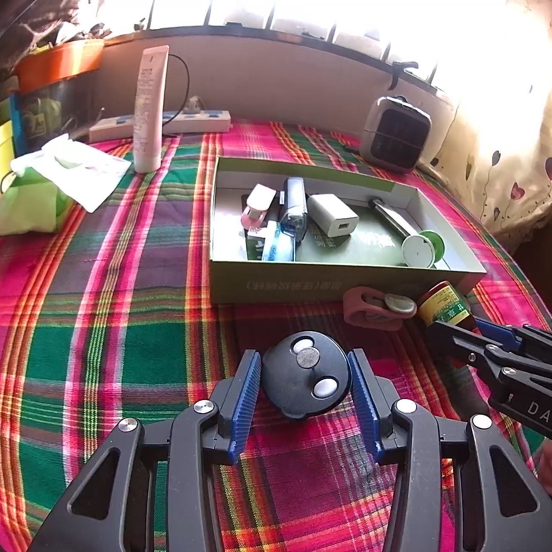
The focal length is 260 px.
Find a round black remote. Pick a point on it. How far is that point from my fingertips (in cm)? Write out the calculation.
Where the fingertips would meet: pixel (301, 357), depth ≈ 13.1 cm
Round black remote: pixel (307, 376), depth ≈ 11.0 cm
Forward = object depth − fingertip depth = 11.0 − 13.1 = -2.1 cm
Right of the fingertips ≈ 0.3 cm
Down from the fingertips ≈ 0.3 cm
Distance = √(forward² + right² + down²) = √((-2.1)² + 0.3² + 0.3²) = 2.1 cm
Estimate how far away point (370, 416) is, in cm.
7.7
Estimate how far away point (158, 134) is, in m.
0.215
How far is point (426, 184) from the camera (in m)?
0.455
